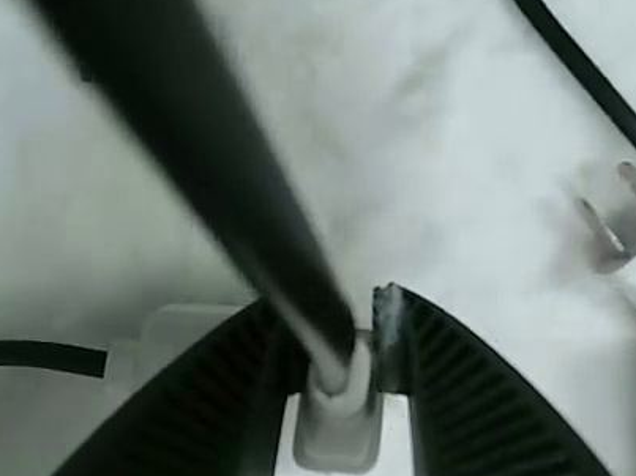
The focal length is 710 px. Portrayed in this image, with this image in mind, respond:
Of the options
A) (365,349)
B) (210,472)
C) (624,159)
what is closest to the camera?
(210,472)

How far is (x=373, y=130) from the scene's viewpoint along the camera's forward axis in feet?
0.476

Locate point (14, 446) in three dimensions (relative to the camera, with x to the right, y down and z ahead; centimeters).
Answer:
(-6.1, 4.2, 15.2)

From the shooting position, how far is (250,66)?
0.480ft

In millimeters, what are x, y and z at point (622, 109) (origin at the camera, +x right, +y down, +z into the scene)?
(62, -26, 140)

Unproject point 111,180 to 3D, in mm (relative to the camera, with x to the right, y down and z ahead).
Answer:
(-42, -12, 149)

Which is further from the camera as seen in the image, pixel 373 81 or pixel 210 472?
pixel 373 81

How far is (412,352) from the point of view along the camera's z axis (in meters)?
0.118

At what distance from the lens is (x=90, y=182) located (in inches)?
5.87

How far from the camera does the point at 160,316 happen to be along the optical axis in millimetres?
147

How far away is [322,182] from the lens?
146 millimetres

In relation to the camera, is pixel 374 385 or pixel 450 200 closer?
pixel 374 385

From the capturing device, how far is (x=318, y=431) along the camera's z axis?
0.404 feet

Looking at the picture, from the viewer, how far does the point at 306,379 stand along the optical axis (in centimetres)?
12.3

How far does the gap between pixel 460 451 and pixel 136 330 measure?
0.262 feet

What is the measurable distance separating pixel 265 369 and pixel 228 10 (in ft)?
0.248

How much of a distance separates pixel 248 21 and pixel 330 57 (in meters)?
0.018

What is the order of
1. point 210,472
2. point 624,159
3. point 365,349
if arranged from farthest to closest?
point 624,159, point 365,349, point 210,472

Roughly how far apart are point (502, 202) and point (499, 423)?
58 mm

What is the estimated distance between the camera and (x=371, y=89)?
0.145 m

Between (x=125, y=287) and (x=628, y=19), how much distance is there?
11.7 cm

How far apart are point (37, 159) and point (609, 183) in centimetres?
11.7
